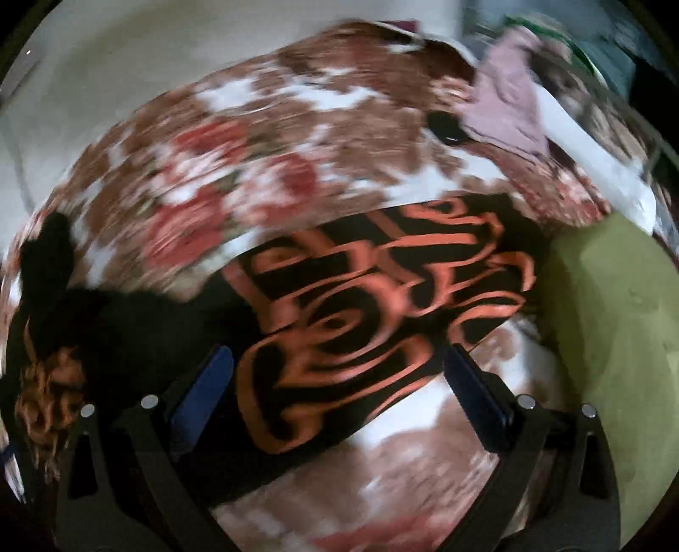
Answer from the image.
Q: At which pixel can you see the mauve cloth, and how far away, in millimeters?
A: (505,111), 341 millimetres
Q: the camera and point (161,120) less than 220 millimetres apart? Answer yes or no.
A: no
Q: Find the bedspread and give the pixel.
A: (255,170)
Q: Please verify whether the lens is less than 91 millimetres from point (542,308). Answer yes or no.
A: no
